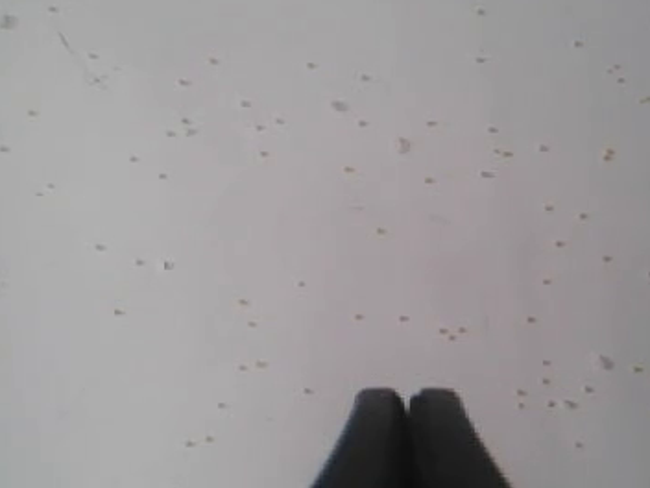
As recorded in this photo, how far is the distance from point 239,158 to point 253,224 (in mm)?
21

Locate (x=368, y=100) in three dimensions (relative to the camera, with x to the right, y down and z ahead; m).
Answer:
(0.013, -0.045, 0.281)

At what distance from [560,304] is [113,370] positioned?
0.462 feet

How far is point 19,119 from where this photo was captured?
0.289 metres

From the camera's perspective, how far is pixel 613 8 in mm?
273

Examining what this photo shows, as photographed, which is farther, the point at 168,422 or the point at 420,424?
the point at 168,422

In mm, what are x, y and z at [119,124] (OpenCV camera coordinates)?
(-64, -37, 287)

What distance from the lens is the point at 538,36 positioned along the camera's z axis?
276mm

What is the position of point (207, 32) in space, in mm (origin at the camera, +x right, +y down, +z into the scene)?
(-36, -66, 284)

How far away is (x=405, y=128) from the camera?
280 millimetres

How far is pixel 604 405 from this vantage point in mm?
280

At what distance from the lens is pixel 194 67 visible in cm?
28.5

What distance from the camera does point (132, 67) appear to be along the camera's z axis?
0.286 metres

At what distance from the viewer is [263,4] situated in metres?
0.282

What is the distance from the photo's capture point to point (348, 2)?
0.280 meters

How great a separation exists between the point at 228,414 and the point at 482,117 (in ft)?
0.401

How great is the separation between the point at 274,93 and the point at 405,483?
206 mm

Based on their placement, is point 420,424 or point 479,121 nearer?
point 420,424

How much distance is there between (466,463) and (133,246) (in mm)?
209

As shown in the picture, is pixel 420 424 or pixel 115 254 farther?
pixel 115 254

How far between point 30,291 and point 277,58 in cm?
10.5
